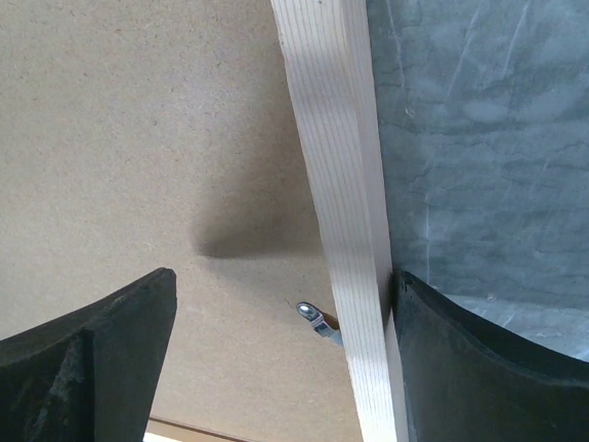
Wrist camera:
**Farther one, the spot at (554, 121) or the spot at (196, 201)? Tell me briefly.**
The spot at (196, 201), I'd say.

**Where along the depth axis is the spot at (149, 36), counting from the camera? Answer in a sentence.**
I'd estimate 12.6 centimetres.

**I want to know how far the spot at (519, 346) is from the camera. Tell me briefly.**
Looks like 8.3 centimetres.

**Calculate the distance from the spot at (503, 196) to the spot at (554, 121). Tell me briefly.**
Close to 2.4 centimetres.

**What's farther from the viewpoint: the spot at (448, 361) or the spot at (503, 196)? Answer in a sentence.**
The more distant is the spot at (503, 196).

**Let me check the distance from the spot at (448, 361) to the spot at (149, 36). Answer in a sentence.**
They're about 11.5 centimetres apart.

